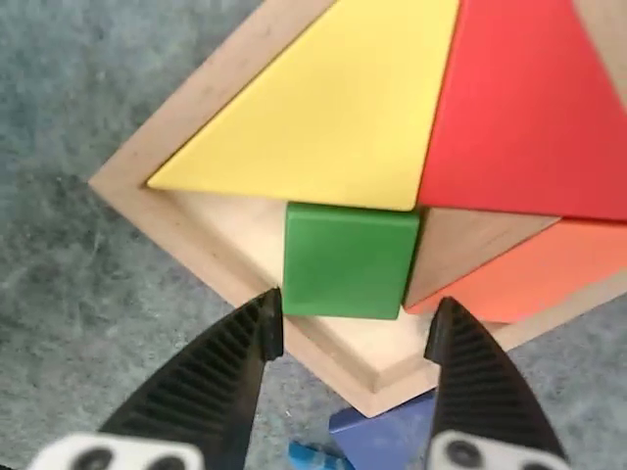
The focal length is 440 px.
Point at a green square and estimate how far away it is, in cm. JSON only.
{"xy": [348, 259], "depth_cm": 12.1}
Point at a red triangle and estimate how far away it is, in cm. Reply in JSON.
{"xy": [528, 108], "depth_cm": 10.0}
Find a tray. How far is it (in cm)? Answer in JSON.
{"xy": [195, 248], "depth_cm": 12.3}
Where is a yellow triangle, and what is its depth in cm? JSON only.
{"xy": [323, 108], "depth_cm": 10.3}
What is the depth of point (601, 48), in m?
0.093
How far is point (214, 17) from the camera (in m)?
0.101
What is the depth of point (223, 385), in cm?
9.0
